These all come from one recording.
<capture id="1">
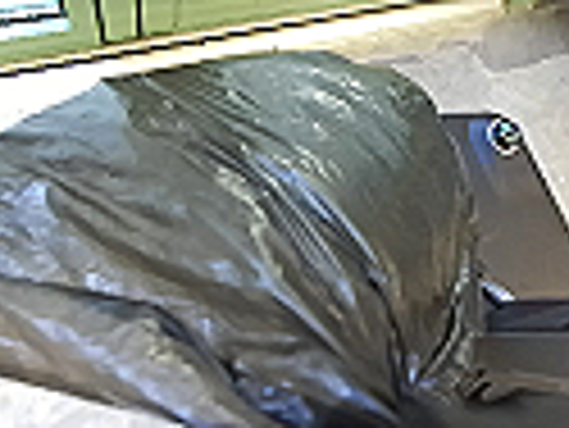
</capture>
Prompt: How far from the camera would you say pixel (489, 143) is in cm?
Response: 62.2 centimeters.

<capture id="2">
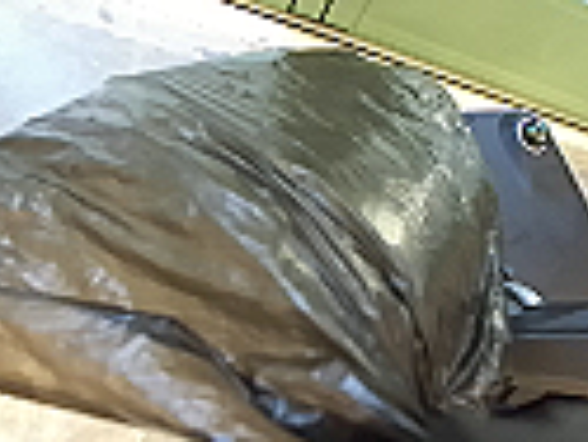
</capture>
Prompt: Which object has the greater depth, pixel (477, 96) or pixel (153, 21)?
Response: Pixel (477, 96).

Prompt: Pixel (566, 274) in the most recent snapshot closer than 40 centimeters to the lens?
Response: Nope.

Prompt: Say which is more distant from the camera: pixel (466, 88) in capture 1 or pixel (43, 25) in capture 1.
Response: Pixel (466, 88) in capture 1.

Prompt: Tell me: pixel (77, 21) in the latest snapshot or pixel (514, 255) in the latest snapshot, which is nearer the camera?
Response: Pixel (514, 255) in the latest snapshot.

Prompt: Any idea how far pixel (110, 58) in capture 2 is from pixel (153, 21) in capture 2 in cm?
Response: 11.5 centimeters.

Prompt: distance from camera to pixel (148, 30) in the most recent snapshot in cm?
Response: 82.6 centimeters.

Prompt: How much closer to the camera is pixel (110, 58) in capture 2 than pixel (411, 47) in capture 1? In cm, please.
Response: 22.3 centimeters.

